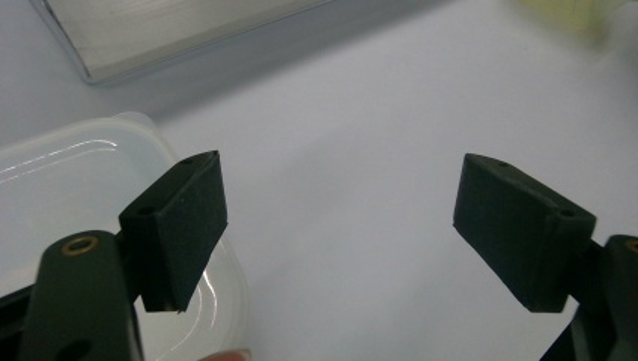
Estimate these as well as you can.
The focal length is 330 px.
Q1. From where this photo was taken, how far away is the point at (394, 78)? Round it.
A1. 10 in

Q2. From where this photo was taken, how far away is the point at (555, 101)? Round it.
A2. 11 in

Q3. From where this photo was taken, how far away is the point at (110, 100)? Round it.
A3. 8 in

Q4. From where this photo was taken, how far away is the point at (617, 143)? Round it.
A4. 11 in

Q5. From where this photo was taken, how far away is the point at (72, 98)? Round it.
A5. 8 in

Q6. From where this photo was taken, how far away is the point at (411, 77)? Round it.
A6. 10 in

